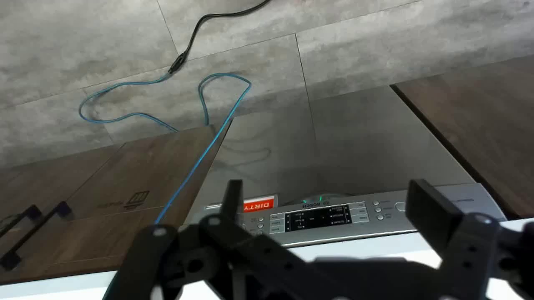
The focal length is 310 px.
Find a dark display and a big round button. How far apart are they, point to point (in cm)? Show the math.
Dark display: pixel (331, 216), depth ≈ 55.5 cm
Big round button: pixel (397, 206), depth ≈ 52.9 cm
Gap across the image ≈ 11.2 cm
Depth gap = 55.5 - 52.9 = 2.6 cm
Straight-line distance = √(gap across the image² + depth gap²) = √(11.2² + 2.6²) = 11.5 cm
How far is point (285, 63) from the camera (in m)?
1.14
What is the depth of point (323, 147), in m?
0.81
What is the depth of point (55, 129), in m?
1.41
